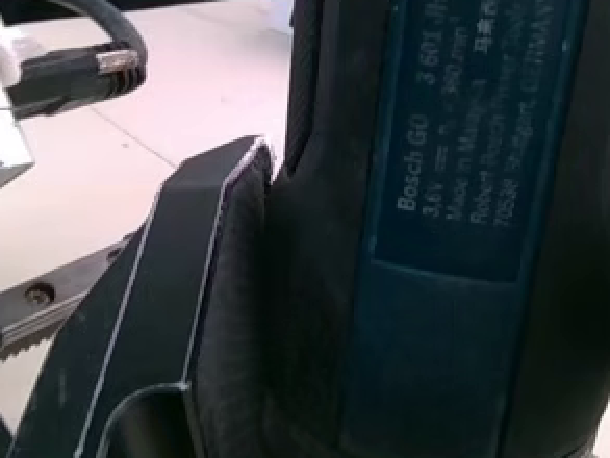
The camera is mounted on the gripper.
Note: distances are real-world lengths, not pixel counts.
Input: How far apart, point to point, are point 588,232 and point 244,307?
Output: About 31 mm apart.
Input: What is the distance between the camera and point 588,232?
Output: Approximately 70 mm.
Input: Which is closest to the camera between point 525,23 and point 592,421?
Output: That's point 525,23.
